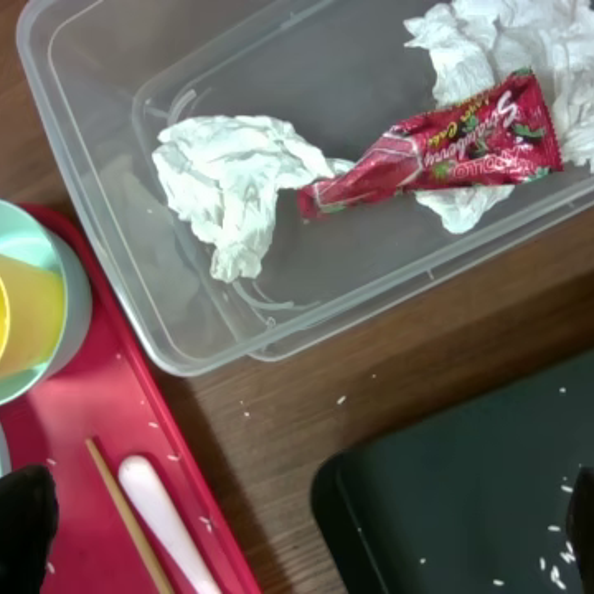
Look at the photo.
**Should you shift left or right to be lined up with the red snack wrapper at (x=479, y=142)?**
Right, judging by the image.

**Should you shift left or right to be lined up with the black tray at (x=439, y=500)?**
Right, judging by the image.

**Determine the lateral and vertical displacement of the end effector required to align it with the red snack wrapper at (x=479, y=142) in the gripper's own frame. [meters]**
It's 0.083 m to the right and 0.029 m up.

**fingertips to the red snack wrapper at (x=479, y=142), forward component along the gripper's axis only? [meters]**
0.207 m along the approach axis.

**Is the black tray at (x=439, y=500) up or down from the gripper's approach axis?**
For pointing at the black tray at (x=439, y=500), the required vertical shift in the gripper frame is down.

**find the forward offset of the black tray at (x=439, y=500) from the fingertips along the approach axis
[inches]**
Estimated 6.0 in.

